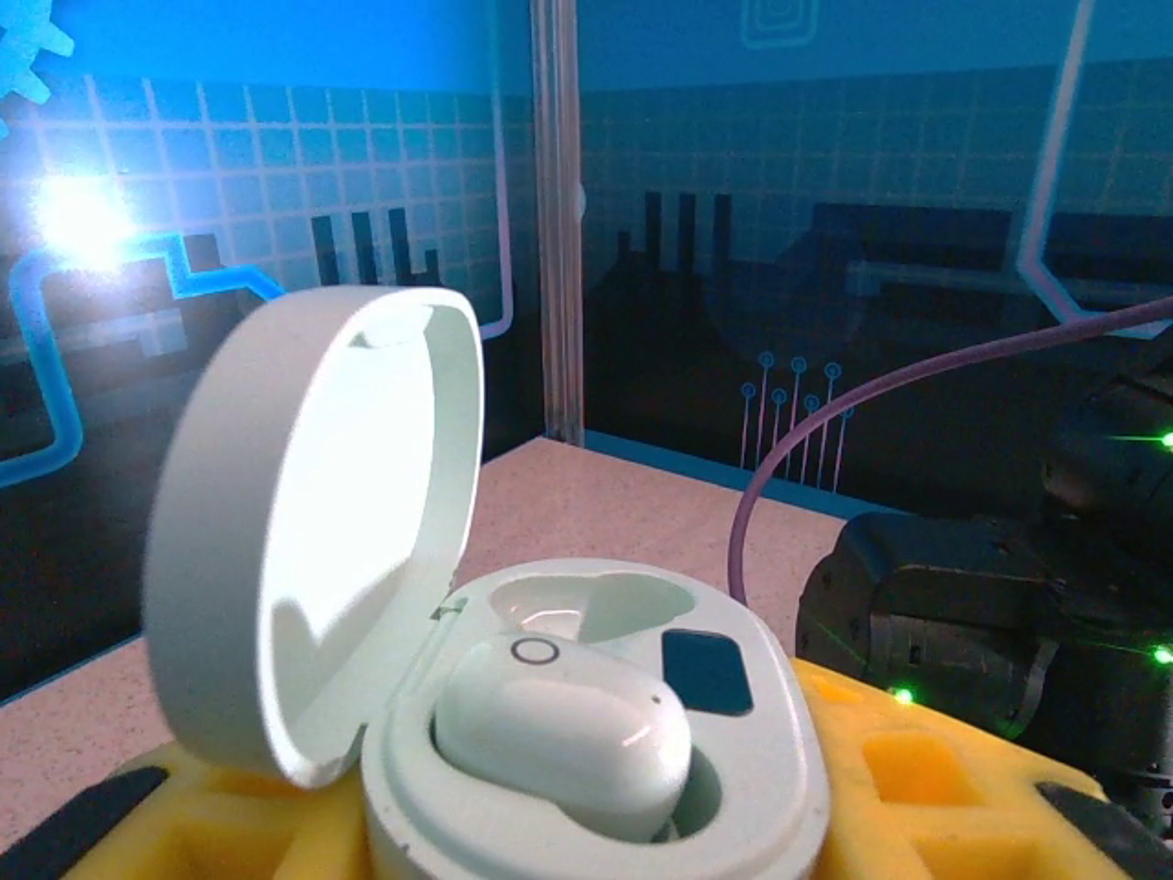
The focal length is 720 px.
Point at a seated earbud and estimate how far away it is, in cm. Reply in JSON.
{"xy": [559, 736], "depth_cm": 5.6}
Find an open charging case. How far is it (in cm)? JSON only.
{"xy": [314, 552], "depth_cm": 6.7}
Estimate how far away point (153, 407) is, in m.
0.558
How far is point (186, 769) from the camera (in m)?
0.063
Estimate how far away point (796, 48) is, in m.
0.659
